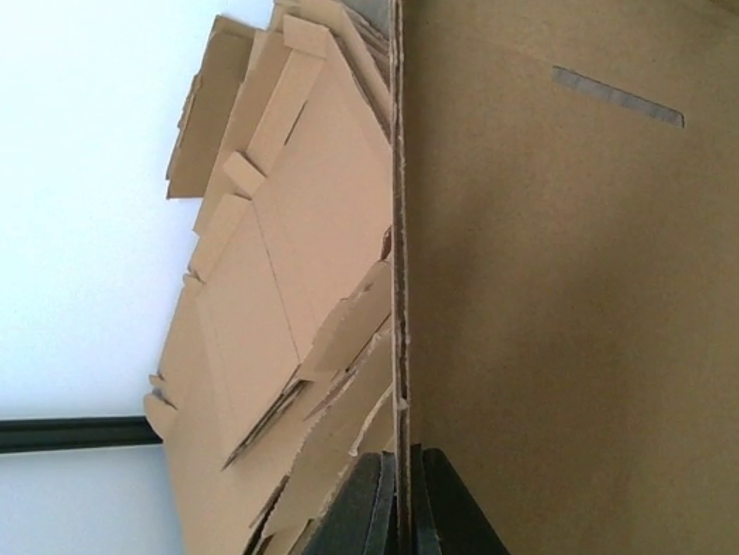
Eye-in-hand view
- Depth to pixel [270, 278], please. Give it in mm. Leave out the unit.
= 505
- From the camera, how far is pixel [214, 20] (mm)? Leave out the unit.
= 519
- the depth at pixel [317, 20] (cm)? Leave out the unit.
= 44.5
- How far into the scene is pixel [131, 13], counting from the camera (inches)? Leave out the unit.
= 19.5
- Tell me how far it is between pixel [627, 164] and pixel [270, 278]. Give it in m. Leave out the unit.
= 0.379
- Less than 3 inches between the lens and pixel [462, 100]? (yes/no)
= No.
